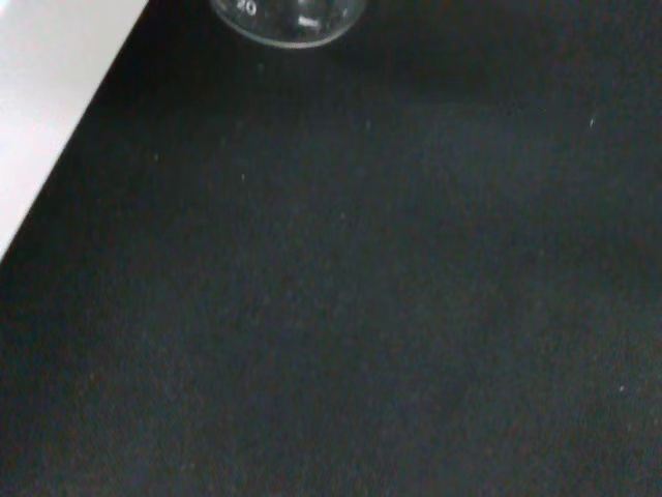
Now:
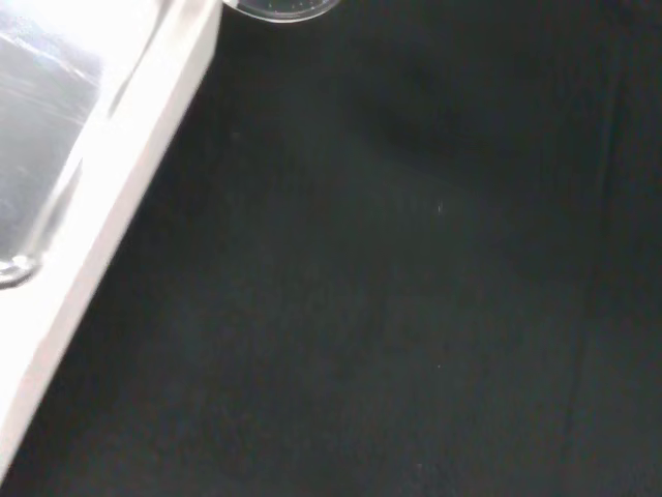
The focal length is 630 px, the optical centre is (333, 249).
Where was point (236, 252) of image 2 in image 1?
[248, 209]
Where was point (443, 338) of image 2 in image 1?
[619, 337]
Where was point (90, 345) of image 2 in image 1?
out of view
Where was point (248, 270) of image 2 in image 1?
[270, 239]
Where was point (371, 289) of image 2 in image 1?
[485, 259]
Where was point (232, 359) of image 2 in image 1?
[246, 395]
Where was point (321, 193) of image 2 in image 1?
[387, 106]
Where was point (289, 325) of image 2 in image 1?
[345, 329]
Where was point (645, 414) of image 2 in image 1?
out of view
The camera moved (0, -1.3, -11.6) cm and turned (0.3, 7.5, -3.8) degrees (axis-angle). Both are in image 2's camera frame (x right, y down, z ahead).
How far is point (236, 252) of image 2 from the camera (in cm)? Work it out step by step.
Same point in image 1: (248, 209)
Lens distortion: small
With the camera's turn undone = (248, 209) rotated by (-0.3, -7.5, 3.8) degrees = (165, 203)
Parallax in x = 165 - 236 = -71 px
Pixels from centre = 165 - 333 = -168 px
Depth = (focal length * move right - pixels from centre * move ahead) / parallax = (630 * 0 - (-168) * (-11.6)) / (-71) = (0 - 1948.8) / (-71) = -1948.8 / (-71) = 27.4 cm
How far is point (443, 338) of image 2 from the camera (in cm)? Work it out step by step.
Same point in image 1: (619, 337)
Lens distortion: small
With the camera's turn undone = (619, 337) rotated by (-0.3, -7.5, 3.8) degrees = (519, 351)
Parallax in x = 519 - 443 = 76 px
Pixels from centre = 519 - 333 = 186 px
Depth = (focal length * move right - pixels from centre * move ahead) / parallax = (630 * 0 - 186 * (-11.6)) / 76 = (0 - (-2157.6)) / 76 = 2157.6 / 76 = 28.4 cm
